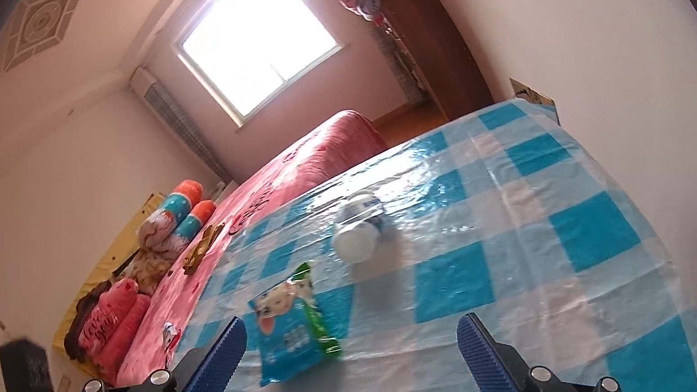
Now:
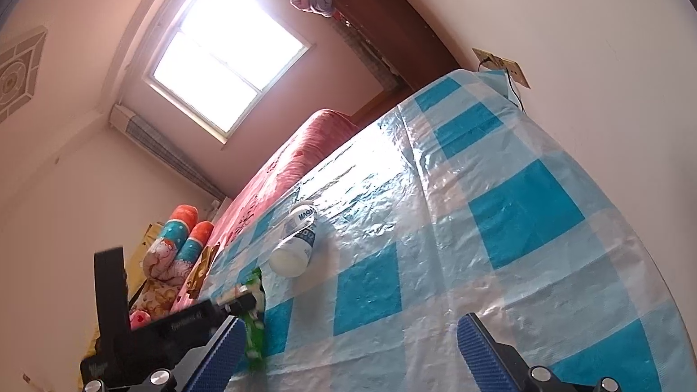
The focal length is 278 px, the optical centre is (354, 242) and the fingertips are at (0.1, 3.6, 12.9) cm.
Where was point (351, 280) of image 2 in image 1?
[432, 271]
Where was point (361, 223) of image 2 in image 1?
[437, 220]
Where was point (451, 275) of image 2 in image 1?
[540, 273]
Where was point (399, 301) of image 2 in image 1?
[491, 293]
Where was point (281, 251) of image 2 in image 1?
[352, 234]
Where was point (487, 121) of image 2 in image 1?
[556, 151]
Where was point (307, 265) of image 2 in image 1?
[372, 253]
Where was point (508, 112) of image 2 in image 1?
[574, 147]
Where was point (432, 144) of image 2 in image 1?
[505, 161]
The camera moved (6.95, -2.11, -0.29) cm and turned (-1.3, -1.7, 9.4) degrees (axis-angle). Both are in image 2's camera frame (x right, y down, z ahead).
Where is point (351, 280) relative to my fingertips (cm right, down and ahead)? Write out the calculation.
In image 1: (432, 271)
Lens distortion: small
Without the rotation = (432, 271) rotated by (1.3, 1.7, -9.4) degrees = (444, 251)
Parallax in x = 444 - 351 = 93 px
Pixels from centre = 444 - 354 = 90 px
Depth = (focal length * move right - pixels from centre * move ahead) / parallax = (278 * 6.95 - 90 * (-0.29)) / 93 = (1932.1 - (-26.1)) / 93 = 1958.2 / 93 = 21.1 cm
Right of the camera = (x - centre x) * depth / focal length = (351 - 354) * 21.1 / 278 = -0.2 cm
Down from the camera = (y - centre y) * depth / focal length = (280 - 242) * 21.1 / 278 = 2.9 cm
From the fingertips = (right, down, depth) - fingertips = (-0.2, 2.9, 21.1) - (0.1, 3.6, 12.9) = (-0.3, -0.7, 8.2) cm
Between the fingers? no
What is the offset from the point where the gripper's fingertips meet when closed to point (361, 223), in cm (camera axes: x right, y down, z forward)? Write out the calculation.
In image 1: (437, 220)
Lens distortion: small
Without the rotation = (437, 220) rotated by (1.3, 1.7, -9.4) degrees = (441, 199)
Parallax in x = 441 - 361 = 80 px
Pixels from centre = 441 - 354 = 87 px
Depth = (focal length * move right - pixels from centre * move ahead) / parallax = (278 * 6.95 - 87 * (-0.29)) / 80 = (1932.1 - (-25.23)) / 80 = 1957.33 / 80 = 24.5 cm
Right of the camera = (x - centre x) * depth / focal length = (361 - 354) * 24.5 / 278 = 0.6 cm
Down from the camera = (y - centre y) * depth / focal length = (223 - 242) * 24.5 / 278 = -1.7 cm
From the fingertips = (right, down, depth) - fingertips = (0.6, -1.7, 24.5) - (0.1, 3.6, 12.9) = (0.5, -5.3, 11.6) cm
Between the fingers? no
